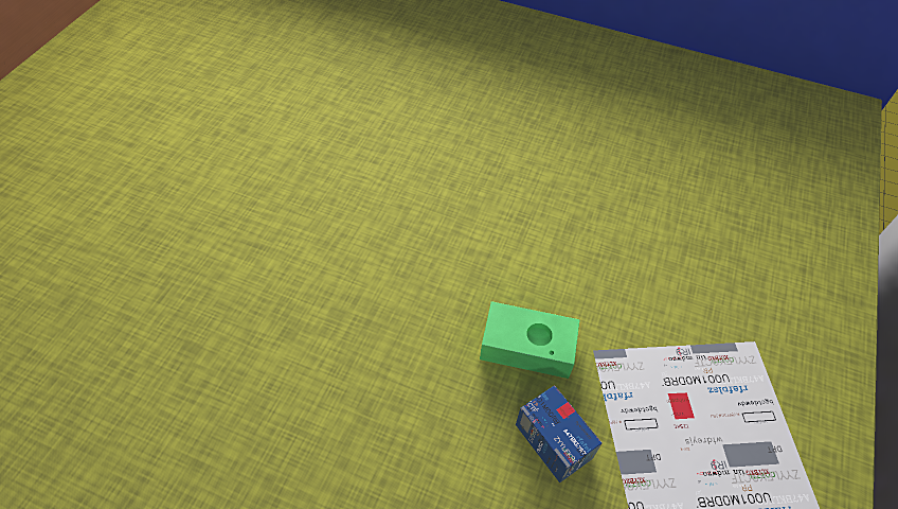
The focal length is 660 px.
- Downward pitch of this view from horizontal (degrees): 54°
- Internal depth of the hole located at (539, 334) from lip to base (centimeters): 1 centimeter
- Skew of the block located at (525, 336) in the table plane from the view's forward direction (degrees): 80°
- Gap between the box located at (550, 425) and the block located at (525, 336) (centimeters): 4 centimeters
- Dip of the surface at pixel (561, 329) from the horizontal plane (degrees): 0°
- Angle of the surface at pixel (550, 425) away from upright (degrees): 90°
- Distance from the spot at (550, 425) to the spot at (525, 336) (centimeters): 12 centimeters
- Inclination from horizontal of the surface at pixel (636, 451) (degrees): 0°
